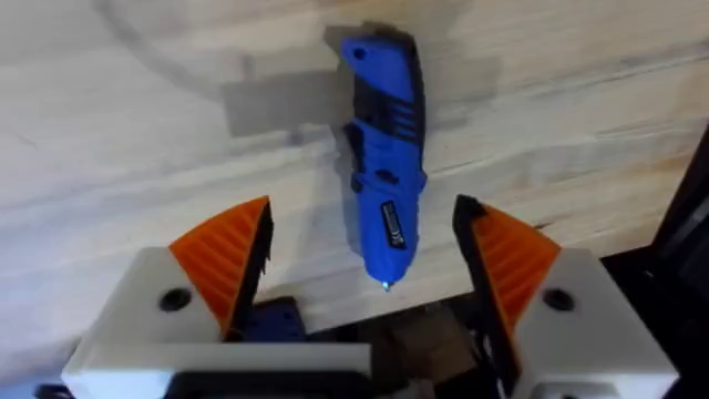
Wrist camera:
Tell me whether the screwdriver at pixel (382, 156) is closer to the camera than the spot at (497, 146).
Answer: Yes
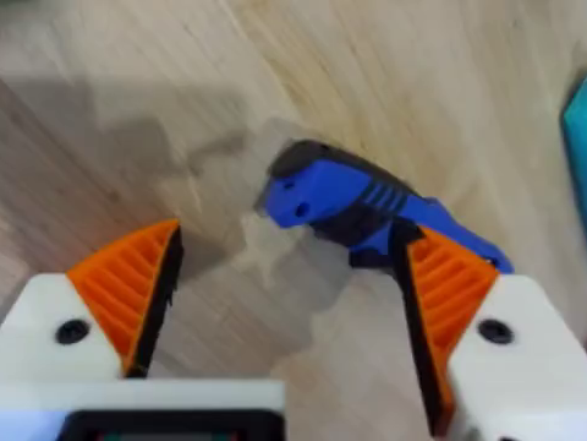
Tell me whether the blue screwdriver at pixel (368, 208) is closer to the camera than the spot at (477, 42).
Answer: Yes
